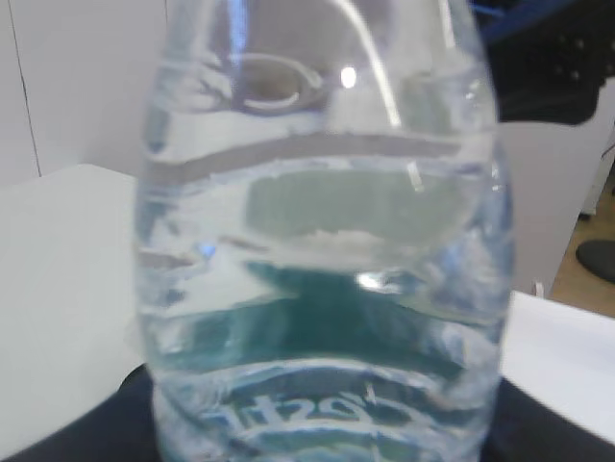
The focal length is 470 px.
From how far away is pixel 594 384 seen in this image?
59.3cm

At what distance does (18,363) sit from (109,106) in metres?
0.662

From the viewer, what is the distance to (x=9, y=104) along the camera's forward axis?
2.848 ft

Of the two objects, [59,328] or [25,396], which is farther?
[59,328]

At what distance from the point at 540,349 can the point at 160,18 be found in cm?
103.6

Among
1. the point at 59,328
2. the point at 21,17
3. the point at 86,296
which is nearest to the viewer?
the point at 59,328

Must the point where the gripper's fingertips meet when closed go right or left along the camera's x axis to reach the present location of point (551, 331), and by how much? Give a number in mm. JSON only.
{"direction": "right", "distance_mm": 346}

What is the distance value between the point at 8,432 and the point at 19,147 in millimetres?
614

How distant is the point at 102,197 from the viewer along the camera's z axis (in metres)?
0.958

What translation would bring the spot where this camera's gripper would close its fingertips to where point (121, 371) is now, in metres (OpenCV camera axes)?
(-0.221, 0.151, 0.435)

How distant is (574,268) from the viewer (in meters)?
2.141

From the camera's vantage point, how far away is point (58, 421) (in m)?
0.488

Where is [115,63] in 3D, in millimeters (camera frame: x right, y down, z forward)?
(-423, -331, 1043)

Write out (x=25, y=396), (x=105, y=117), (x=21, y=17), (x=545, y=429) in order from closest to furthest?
(x=545, y=429) < (x=25, y=396) < (x=21, y=17) < (x=105, y=117)

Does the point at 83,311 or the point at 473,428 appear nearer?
the point at 473,428

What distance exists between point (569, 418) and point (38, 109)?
3.282 feet

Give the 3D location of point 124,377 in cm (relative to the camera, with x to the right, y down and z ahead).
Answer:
(-21.1, 18.7, 54.6)

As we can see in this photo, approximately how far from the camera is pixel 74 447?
0.063 m

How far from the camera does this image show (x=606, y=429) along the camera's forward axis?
53.0 cm

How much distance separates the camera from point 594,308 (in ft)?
6.140

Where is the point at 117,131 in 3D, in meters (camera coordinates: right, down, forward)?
(-0.443, -0.193, 1.103)

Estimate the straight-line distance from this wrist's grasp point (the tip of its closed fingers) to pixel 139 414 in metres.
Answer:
0.056

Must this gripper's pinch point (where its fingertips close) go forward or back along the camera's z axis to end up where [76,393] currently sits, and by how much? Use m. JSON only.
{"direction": "forward", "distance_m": 0.402}

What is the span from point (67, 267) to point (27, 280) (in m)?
0.056

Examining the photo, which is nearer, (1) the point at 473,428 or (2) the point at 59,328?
(1) the point at 473,428

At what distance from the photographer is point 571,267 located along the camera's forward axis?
2.139 metres

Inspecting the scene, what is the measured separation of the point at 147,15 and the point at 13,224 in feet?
1.807
